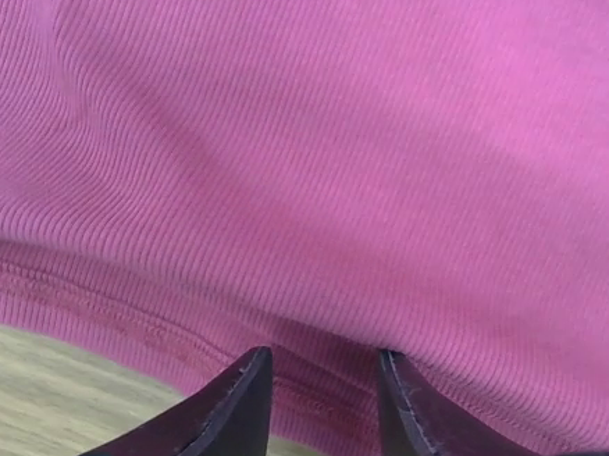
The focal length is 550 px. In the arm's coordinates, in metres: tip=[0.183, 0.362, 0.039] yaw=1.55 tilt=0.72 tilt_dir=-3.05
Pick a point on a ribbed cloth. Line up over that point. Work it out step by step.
Ribbed cloth: at (498, 167)
Where the gripper would land: (326, 351)
Error right in the image ≈ 0.046 m
Error up in the image ≈ 0.050 m
Image right, in the arm's axes = (cos(yaw), sin(yaw)) = (cos(1.55), sin(1.55)) = (0.021, 1.000)
Image up, in the arm's axes = (-sin(yaw), cos(yaw)) = (-1.000, 0.021)
Move = error right · image right + error up · image up = 0.046 · (0.021, 1.000) + 0.050 · (-1.000, 0.021) = (-0.049, 0.047) m
Goal = tip + move = (0.183, 0.362) + (-0.049, 0.047) = (0.134, 0.409) m
Length of the move = √((-0.049)² + 0.047²) = 0.068 m
Already lined up (within 0.02 m)? 0.068 ≥ 0.02, so no
